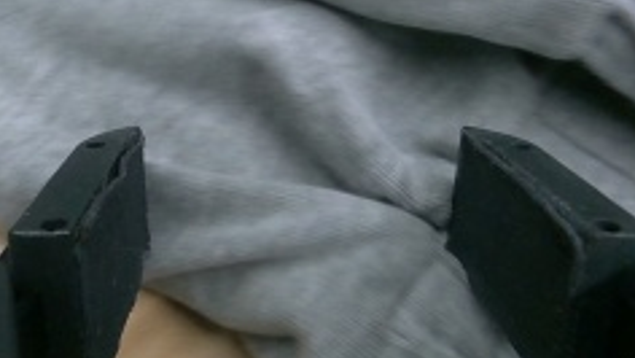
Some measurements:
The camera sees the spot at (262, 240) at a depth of 0.095 m.
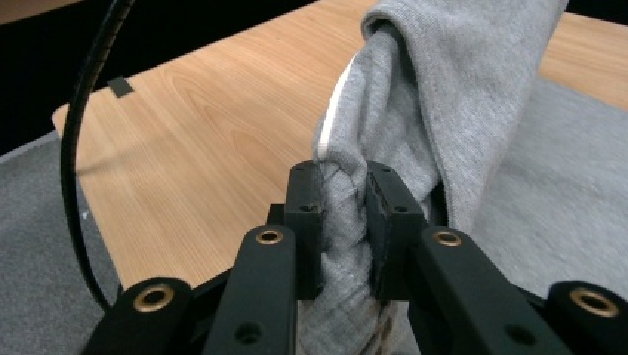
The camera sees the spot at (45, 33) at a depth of 1.054 m.
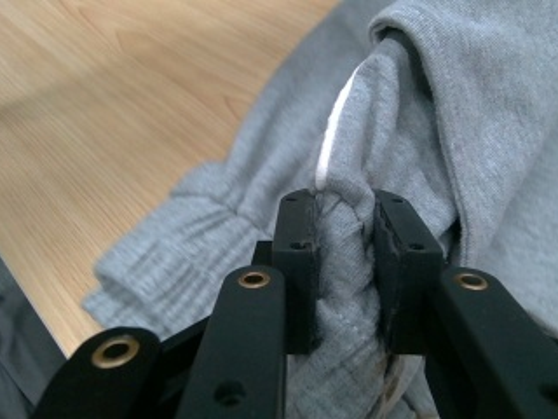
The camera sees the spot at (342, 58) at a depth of 0.224 m.
